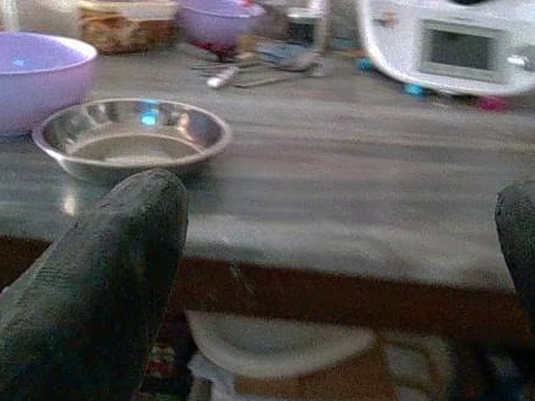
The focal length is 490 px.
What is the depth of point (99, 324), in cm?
6.3
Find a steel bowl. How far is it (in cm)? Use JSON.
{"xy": [135, 133], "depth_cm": 38.6}
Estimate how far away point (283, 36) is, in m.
0.811
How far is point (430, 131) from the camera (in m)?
0.532
